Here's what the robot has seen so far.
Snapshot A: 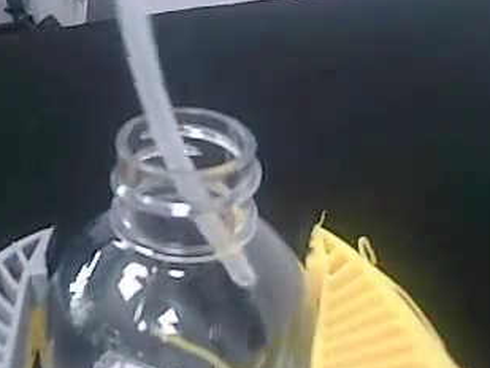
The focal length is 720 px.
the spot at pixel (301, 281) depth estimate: 0.12 meters
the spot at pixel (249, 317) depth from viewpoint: 0.11 meters
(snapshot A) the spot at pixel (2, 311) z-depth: 0.10 meters
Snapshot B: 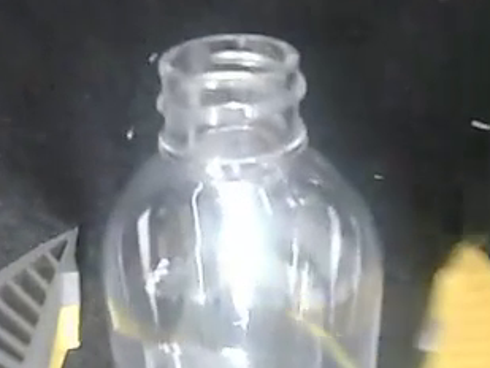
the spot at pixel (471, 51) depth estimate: 0.12 meters
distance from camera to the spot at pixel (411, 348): 0.15 meters
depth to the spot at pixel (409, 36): 0.12 meters
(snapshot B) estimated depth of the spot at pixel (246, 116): 0.10 meters
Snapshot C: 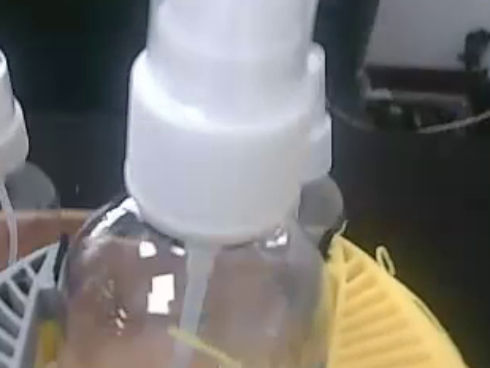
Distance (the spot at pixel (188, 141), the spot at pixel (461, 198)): 0.35 meters
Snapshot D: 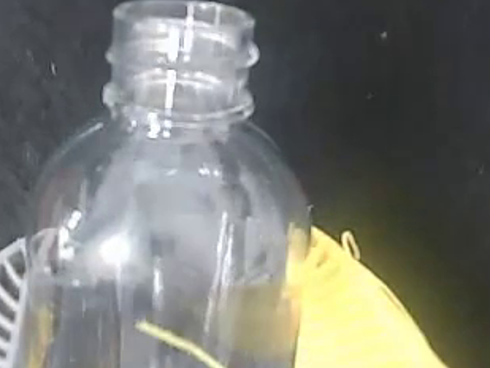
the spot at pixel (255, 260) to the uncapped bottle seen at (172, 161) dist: 0.02 meters
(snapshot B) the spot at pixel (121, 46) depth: 0.11 meters
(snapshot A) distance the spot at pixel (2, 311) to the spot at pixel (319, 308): 0.05 meters
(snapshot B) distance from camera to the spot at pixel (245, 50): 0.11 meters
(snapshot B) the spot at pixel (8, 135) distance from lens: 0.12 meters
